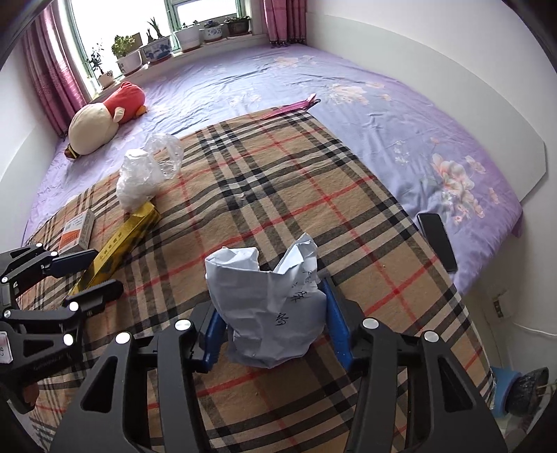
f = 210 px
Input: Estimate how far from the lens the point at <199, 331> is. Round it.
Output: Approx. 0.07 meters.
Input: Estimate how far from the lens the point at <309, 289> is. Round it.
Output: Approx. 0.10 meters.
Input: Estimate how far from the lens the point at <360, 291> is. Round it.
Output: Approx. 0.12 meters.
Input: Estimate how far from the lens the point at <205, 381> is. Round it.
Output: Approx. 0.10 meters.
Input: Estimate how far from the lens the point at <172, 364> is. Round it.
Output: Approx. 0.05 meters.
Input: Estimate how far from the lens the point at <134, 146> is. Round it.
Output: Approx. 0.70 meters.
